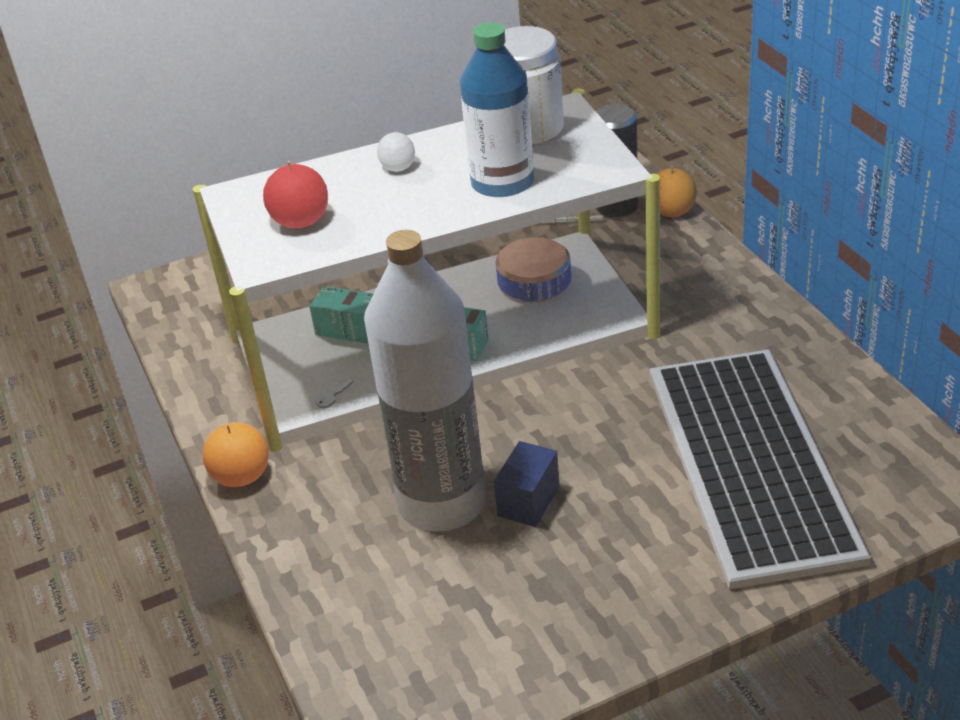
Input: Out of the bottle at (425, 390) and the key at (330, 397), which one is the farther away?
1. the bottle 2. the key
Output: 2. the key
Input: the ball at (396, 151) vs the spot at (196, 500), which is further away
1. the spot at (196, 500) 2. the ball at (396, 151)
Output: 1. the spot at (196, 500)
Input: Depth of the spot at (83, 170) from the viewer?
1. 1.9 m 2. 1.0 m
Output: 1. 1.9 m
